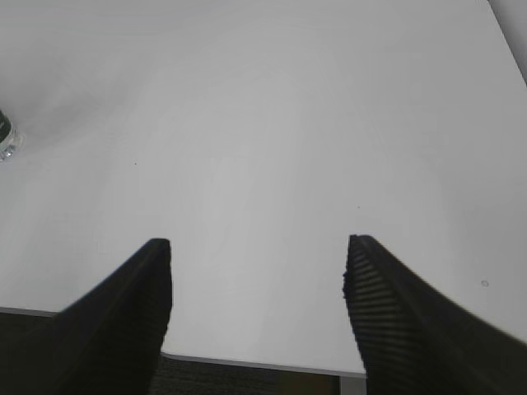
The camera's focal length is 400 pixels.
How far does the bottle at x=7, y=136 sit to either side of the jaws? (in mm) Positive means right. Answer: -253
How far to go forward till I'm level with the bottle at x=7, y=136? (in mm) Answer: 305
